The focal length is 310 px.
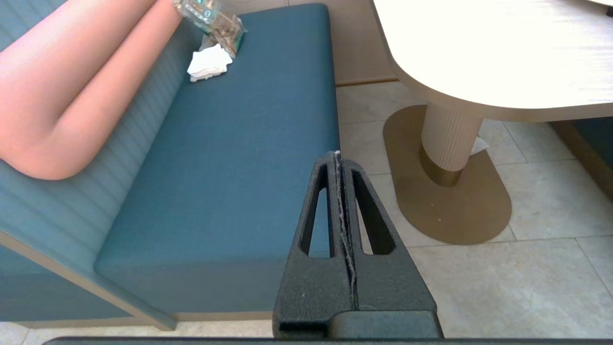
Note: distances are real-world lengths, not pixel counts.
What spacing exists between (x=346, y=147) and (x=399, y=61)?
931mm

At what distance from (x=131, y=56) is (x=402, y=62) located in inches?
26.11

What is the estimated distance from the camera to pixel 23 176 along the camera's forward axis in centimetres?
51.0

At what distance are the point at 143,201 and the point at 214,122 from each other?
28.3 cm

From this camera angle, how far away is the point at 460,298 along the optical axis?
0.91 meters

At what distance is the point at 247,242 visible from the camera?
597 millimetres

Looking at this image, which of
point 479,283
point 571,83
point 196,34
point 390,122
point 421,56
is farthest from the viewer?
point 390,122

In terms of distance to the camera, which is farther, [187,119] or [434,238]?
[434,238]

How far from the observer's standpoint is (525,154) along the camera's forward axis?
122.4cm

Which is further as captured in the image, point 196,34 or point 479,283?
point 196,34

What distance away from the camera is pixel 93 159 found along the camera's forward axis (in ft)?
2.03

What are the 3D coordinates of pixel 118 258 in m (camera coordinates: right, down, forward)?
(-0.379, 0.168, 0.619)

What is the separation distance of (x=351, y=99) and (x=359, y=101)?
4.7 centimetres

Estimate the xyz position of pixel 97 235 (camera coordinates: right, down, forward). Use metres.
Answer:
(-0.437, 0.127, 0.642)

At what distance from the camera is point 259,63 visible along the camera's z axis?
3.411 ft

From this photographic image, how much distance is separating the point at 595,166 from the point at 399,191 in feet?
2.30

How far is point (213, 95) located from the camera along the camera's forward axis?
3.125 ft

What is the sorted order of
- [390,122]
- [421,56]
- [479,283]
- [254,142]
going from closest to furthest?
[421,56] < [254,142] < [479,283] < [390,122]

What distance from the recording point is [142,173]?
2.551ft

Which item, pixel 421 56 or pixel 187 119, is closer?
pixel 421 56

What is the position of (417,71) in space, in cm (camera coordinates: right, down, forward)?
(14.4, -13.5, 40.4)

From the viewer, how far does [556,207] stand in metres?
1.06

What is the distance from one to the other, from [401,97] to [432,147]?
0.51 meters
